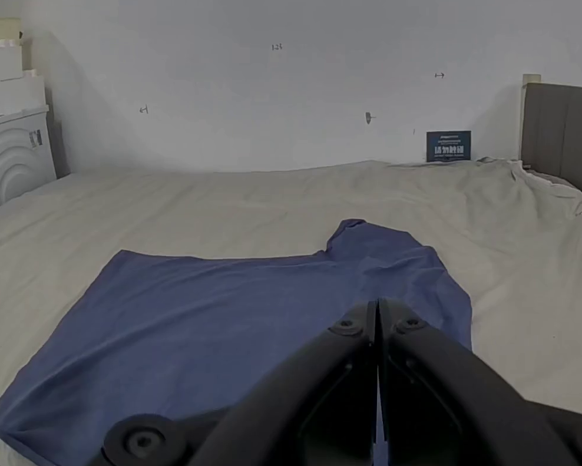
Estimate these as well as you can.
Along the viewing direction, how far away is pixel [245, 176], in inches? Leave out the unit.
47.1
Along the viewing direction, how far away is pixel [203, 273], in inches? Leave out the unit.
24.3
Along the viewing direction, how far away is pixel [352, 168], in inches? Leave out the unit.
45.7
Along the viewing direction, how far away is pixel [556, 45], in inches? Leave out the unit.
32.6
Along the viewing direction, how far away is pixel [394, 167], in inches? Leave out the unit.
42.8
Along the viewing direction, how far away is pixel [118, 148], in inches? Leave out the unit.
57.8
